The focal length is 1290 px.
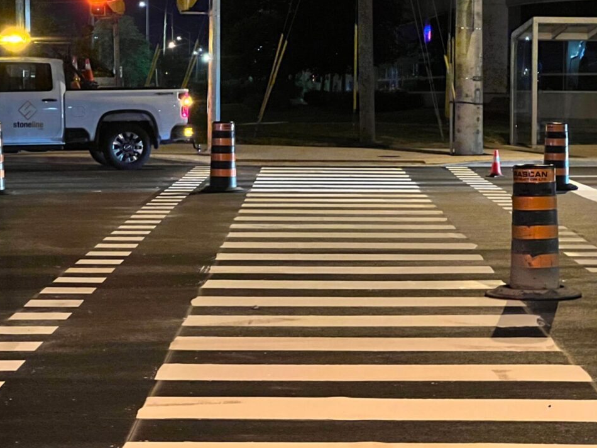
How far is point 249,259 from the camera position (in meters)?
12.1

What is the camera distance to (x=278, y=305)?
9.64 meters

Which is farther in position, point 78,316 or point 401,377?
point 78,316

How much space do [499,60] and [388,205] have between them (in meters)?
32.4

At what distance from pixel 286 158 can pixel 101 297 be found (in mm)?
16701

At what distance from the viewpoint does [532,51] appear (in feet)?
100

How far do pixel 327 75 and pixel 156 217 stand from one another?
54.3 m

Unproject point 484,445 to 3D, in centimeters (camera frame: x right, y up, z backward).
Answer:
(87, -103, -599)

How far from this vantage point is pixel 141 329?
879 centimetres

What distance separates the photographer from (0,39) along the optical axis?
31.2 m

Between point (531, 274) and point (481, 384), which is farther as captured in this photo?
point (531, 274)

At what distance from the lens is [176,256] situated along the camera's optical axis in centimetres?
1237

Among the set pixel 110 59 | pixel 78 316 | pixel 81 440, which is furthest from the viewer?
pixel 110 59

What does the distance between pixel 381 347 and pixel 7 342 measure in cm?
241

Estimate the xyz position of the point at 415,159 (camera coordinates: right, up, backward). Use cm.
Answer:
(241, 132, -2648)

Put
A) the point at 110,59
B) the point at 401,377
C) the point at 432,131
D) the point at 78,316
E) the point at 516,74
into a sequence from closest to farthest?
1. the point at 401,377
2. the point at 78,316
3. the point at 516,74
4. the point at 432,131
5. the point at 110,59

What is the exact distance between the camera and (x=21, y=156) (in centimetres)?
2839

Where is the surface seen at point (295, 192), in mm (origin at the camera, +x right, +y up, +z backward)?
(-42, 468, -19141)

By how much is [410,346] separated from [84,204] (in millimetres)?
9866

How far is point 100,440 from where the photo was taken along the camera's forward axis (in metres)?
6.08

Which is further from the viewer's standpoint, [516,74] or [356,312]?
[516,74]

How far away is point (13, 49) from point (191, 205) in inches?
677

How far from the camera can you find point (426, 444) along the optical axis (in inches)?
236
